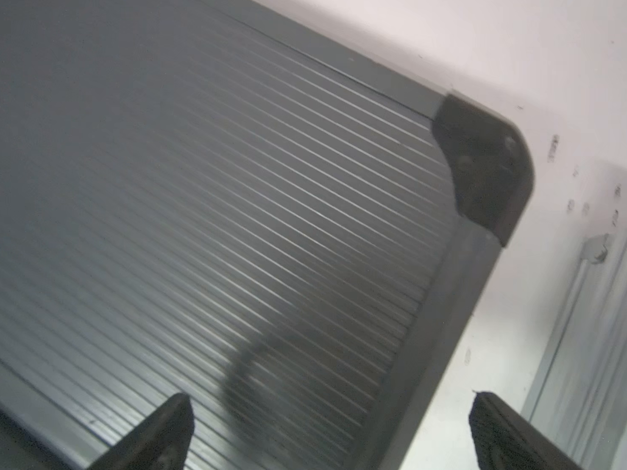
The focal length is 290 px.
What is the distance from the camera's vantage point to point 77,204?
0.431 feet

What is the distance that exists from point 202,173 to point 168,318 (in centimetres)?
6.4

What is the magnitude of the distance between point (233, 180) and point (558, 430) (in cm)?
22.0

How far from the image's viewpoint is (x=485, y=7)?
23.3 cm

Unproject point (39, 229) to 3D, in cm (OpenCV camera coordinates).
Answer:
(-13.1, -0.2, 13.0)

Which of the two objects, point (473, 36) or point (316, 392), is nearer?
point (316, 392)

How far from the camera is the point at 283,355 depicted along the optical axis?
0.398ft

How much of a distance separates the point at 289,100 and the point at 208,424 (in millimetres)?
143

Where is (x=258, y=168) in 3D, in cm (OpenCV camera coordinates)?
(-2.7, -3.0, 13.7)

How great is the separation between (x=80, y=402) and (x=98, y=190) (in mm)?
89

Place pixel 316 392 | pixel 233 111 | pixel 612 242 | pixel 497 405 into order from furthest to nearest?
pixel 612 242 > pixel 233 111 > pixel 316 392 > pixel 497 405

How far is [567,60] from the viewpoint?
0.23 m

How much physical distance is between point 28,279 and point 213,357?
95 millimetres

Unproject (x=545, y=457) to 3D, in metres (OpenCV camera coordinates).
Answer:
(0.054, 0.049, 0.068)

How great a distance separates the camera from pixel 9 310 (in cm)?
12.4

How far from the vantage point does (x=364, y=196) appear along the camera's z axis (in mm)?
135

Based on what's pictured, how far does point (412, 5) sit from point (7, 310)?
0.30m

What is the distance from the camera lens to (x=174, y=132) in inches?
5.45

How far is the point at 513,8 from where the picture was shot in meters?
0.24

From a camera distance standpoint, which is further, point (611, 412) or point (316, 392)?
point (611, 412)

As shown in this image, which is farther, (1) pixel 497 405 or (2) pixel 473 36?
(2) pixel 473 36

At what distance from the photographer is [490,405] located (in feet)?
0.29

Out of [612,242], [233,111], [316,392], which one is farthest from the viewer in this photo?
[612,242]
